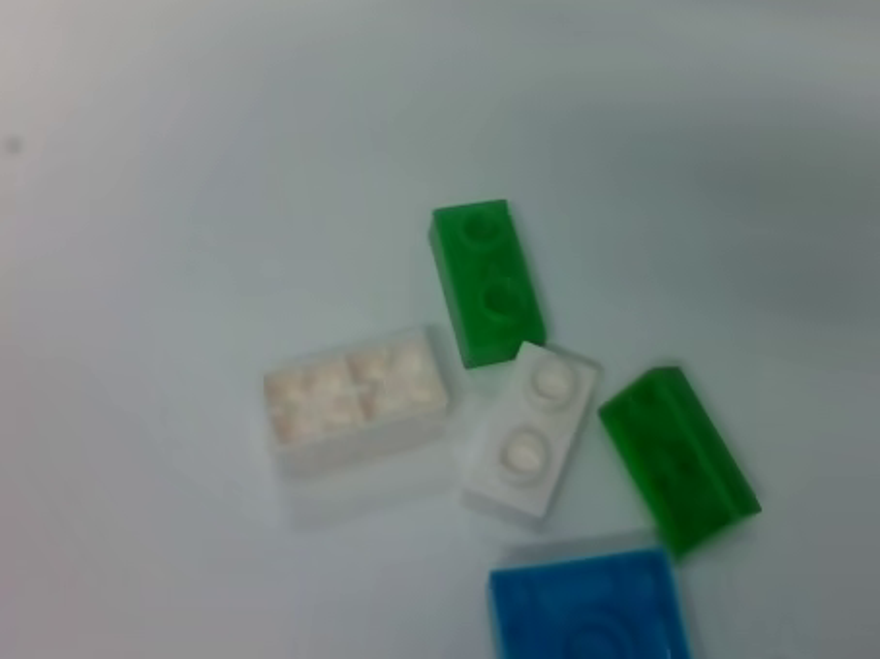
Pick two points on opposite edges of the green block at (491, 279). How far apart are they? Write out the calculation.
Physical size ≈ 1.7 cm
Endpoints: (444, 292), (528, 270)
Size in the image = sqrt((528 - 444)^2 + (292 - 270)^2) = 87 px
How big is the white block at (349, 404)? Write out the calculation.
Physical size ≈ 3.3 cm
Endpoints: (269, 425), (442, 380)
Size in the image = sqrt((442 - 269)^2 + (425 - 380)^2) = 179 px
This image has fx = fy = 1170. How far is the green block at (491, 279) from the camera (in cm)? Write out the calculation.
Depth = focal length * physical size / size in the image = 1170 * 1.7 / 87 = 22.9 cm
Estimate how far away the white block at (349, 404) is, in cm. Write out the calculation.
Depth = focal length * physical size / size in the image = 1170 * 3.3 / 179 = 21.6 cm
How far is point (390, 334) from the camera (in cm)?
22.6
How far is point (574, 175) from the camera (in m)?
0.249
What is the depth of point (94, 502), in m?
0.205
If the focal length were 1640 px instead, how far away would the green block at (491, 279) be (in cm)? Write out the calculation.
Depth = focal length * physical size / size in the image = 1640 * 1.7 / 87 = 32.0 cm
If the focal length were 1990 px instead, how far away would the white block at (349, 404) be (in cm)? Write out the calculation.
Depth = focal length * physical size / size in the image = 1990 * 3.3 / 179 = 36.7 cm
